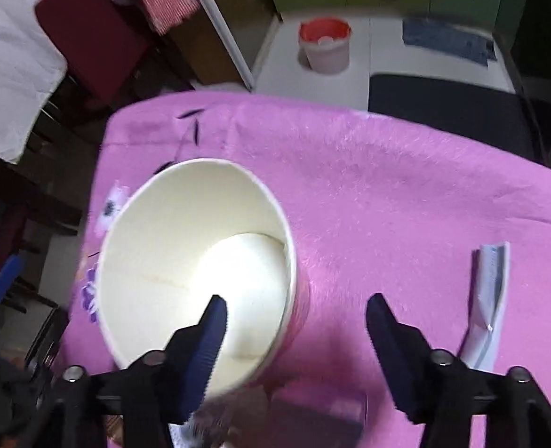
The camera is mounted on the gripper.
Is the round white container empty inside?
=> Yes, it looks empty.
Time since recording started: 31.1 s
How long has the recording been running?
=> 31.1 s
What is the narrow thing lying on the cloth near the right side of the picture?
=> It is a slim, silvery-grey strip that looks like a small packet or wrapper.
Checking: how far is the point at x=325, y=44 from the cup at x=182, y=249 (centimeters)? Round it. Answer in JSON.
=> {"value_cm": 124}
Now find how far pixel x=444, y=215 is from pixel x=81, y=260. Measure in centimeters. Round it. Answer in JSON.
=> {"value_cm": 43}
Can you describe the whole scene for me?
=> A round white container, seen from above and tilted, sits on a pink-purple cloth with a floral pattern along its edge. Two dark gripper fingers reach in from the bottom, and a narrow silvery item lies on the cloth to the right. Beyond the cloth there is a grey surface with a small reddish and white cup-like object on it.
